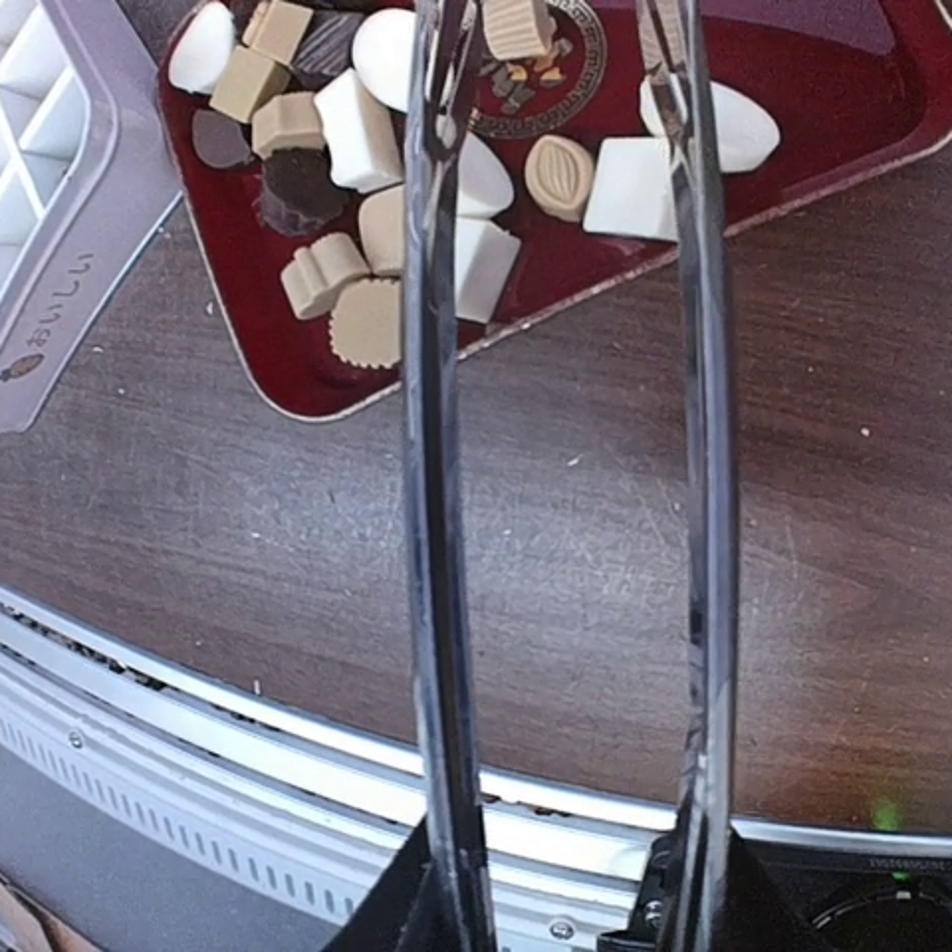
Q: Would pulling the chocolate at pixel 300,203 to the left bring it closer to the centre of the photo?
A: no
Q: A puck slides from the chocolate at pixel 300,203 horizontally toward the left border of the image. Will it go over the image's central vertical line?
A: no
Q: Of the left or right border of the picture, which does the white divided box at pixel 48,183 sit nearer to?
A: left
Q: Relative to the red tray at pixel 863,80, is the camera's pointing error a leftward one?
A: yes
